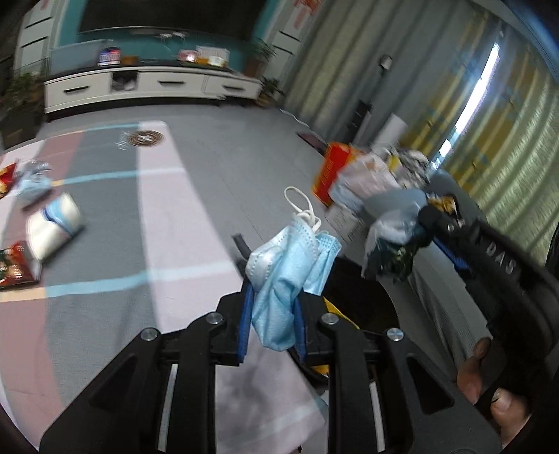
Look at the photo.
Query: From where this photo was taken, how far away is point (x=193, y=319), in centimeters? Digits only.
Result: 21.0
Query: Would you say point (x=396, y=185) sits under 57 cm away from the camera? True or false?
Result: False
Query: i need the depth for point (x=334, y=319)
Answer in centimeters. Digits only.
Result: 7.5
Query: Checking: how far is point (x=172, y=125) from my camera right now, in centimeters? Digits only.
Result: 128.6
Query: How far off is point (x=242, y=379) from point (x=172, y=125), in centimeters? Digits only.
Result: 155.4
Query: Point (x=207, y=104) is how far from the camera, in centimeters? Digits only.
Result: 175.8
